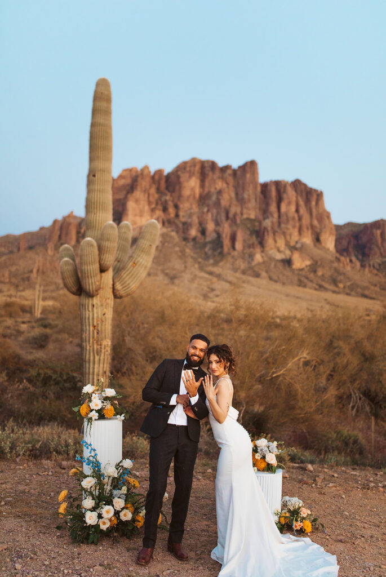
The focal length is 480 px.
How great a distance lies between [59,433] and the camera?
7828 millimetres

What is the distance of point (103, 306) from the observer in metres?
8.91

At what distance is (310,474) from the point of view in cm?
687

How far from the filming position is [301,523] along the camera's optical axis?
4465mm

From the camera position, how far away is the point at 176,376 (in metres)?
3.96

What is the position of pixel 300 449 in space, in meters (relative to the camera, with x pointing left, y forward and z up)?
(-1.98, 8.95, -2.99)

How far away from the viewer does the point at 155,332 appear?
46.6 ft

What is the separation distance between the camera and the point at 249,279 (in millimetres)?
52719

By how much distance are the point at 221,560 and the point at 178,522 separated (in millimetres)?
443

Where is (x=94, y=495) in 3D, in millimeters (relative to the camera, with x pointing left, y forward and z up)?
(859, 4215, -1799)

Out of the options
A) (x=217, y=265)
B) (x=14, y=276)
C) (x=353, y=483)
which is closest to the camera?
(x=353, y=483)

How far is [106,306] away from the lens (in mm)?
8953

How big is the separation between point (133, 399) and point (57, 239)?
5681cm

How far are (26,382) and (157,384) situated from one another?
1035 centimetres

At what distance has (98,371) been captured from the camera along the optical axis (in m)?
8.81

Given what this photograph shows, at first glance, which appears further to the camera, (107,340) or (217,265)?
(217,265)

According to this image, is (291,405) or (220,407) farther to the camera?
(291,405)

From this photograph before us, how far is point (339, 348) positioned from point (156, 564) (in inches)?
439

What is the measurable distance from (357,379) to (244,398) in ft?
13.3

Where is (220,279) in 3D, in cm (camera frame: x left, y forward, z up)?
(-277, 4953, 89)

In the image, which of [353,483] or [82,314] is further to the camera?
[82,314]

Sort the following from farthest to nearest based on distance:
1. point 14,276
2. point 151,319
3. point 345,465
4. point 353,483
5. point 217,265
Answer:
point 217,265, point 14,276, point 151,319, point 345,465, point 353,483

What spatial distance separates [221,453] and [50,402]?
884 centimetres
